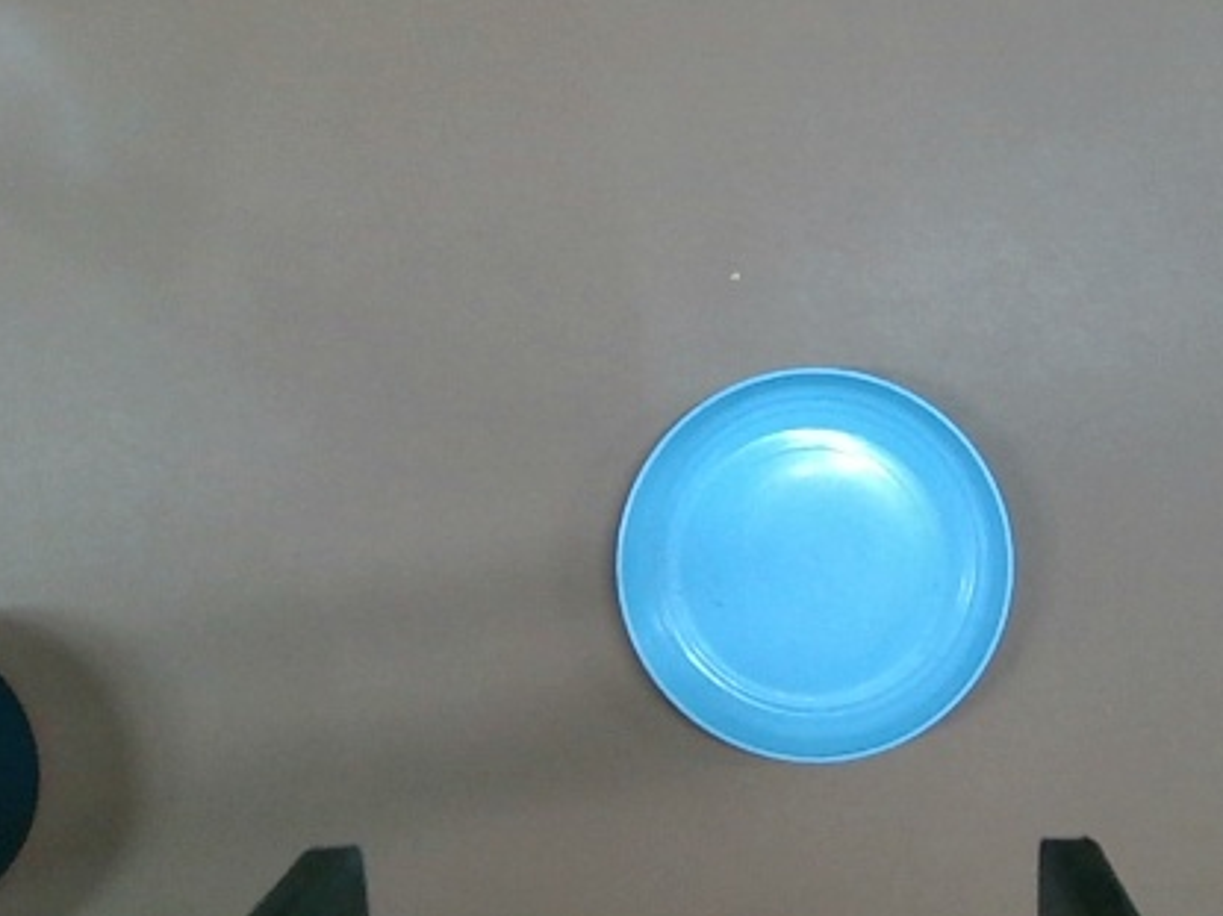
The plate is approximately 7.8 in in width.
